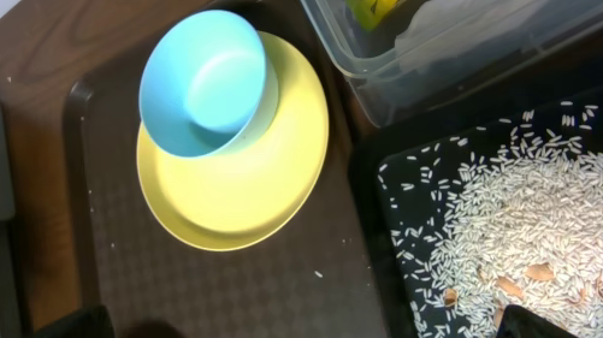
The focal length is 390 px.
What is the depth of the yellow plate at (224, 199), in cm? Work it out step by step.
Physical size ≈ 18.1 cm
Opposite edges: (156, 218), (322, 90)
Size in pixels = √((322 − 156)² + (218 − 90)²) = 210 px
Depth = focal length × physical size ÷ size in pixels = 390 × 18.1 ÷ 210 = 33.6 cm
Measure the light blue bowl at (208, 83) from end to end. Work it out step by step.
Physical size ≈ 10.9 cm
Opposite edges: (195, 15), (217, 151)
Size in pixels = √((217 − 195)² + (151 − 15)²) = 138 px
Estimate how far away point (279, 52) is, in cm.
31.7
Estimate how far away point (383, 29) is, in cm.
27.6
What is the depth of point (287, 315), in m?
0.303
